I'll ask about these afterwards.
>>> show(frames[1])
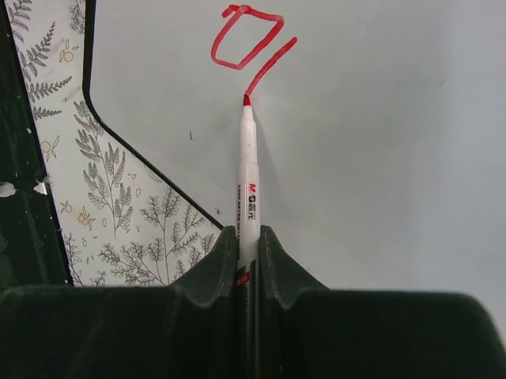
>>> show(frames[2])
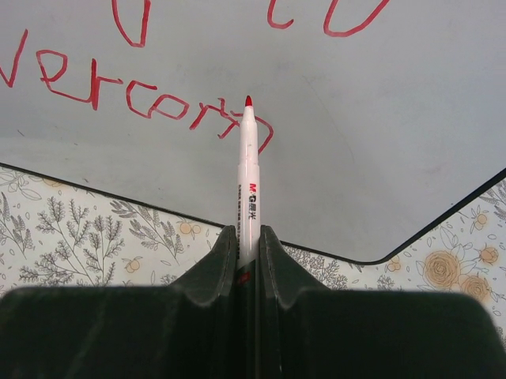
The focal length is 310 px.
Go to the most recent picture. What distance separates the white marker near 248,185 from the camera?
about 12.8 centimetres

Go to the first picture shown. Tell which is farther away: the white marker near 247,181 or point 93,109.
point 93,109

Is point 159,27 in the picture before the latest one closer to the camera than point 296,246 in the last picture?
yes

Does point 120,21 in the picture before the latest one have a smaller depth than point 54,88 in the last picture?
no

